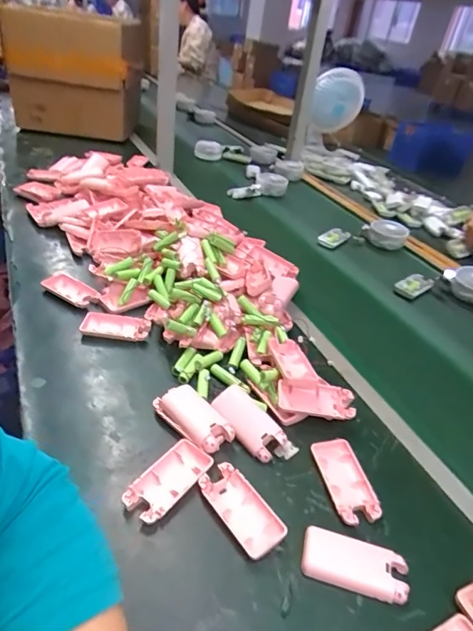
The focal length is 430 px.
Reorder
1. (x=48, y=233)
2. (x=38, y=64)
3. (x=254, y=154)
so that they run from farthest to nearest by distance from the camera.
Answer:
(x=254, y=154) → (x=38, y=64) → (x=48, y=233)

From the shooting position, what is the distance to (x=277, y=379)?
554 mm

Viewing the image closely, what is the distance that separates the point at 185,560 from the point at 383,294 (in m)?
0.64

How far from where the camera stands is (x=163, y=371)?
58.9 centimetres

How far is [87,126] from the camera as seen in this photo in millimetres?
1366

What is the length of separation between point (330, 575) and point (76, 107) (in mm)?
1405

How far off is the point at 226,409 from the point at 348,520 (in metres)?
0.18

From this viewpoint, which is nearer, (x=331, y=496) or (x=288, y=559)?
(x=288, y=559)

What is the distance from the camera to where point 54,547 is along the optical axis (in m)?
0.29

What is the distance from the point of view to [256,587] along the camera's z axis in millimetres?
382

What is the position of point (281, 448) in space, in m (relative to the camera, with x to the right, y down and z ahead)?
(0.051, 0.153, 0.499)

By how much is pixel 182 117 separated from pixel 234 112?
0.29m

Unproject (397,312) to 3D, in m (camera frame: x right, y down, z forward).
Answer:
(0.304, -0.006, 0.817)

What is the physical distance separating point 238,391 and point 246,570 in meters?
0.20

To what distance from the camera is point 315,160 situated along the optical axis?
1.54 metres

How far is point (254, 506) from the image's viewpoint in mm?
437

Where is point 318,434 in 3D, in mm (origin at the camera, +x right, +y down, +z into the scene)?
(100, 145, 530)

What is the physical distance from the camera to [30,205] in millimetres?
934

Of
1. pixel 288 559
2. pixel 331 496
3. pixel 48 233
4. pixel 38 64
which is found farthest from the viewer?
pixel 38 64

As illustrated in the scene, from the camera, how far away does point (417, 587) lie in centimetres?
39.4

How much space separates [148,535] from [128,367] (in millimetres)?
233

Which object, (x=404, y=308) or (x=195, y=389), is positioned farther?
(x=404, y=308)
